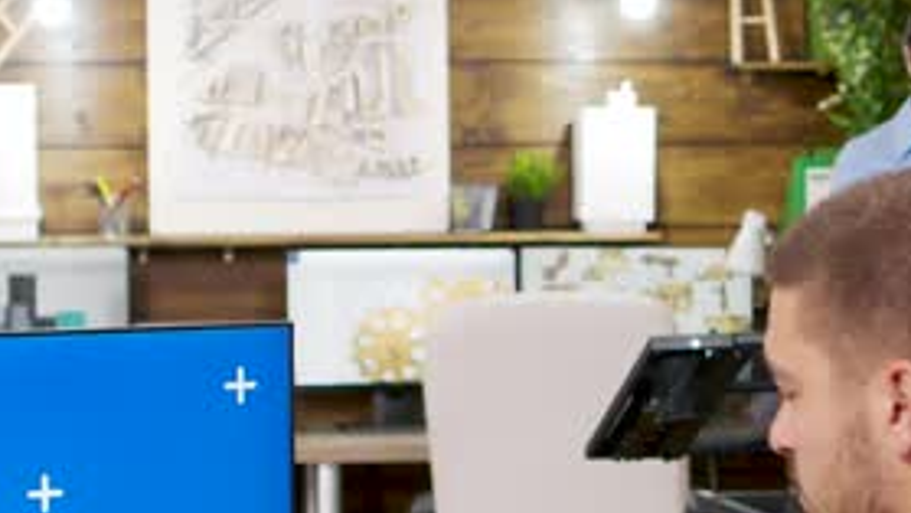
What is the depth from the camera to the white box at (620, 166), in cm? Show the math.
Opposite edges: (624, 79), (624, 235)
Real size parallel to the image plane ≈ 35.7 cm
Apparent size = 235 − 79 = 156 px
Focal length ≈ 2680 px
Depth = focal length × real size / apparent size = 2680 × 35.7 / 156 = 613.3 cm
